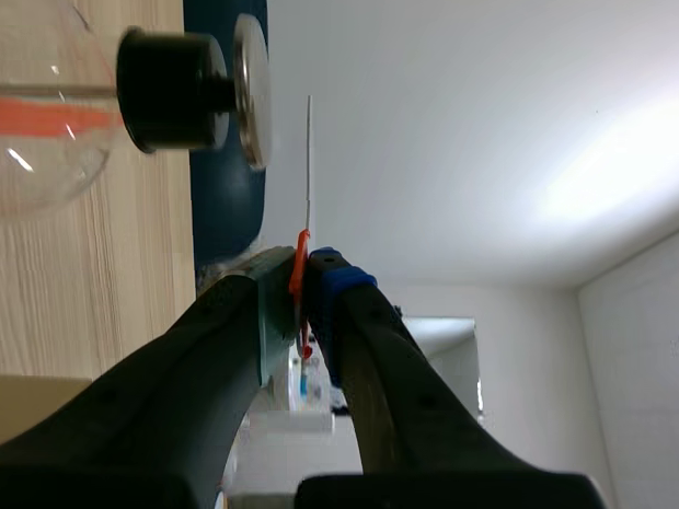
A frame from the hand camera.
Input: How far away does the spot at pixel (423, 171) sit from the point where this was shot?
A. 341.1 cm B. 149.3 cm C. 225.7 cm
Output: B. 149.3 cm
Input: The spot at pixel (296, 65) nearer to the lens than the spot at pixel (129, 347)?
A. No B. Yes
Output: A. No
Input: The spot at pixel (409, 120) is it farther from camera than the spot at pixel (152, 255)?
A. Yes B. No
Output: A. Yes
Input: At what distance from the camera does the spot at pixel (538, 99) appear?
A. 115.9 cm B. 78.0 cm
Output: A. 115.9 cm
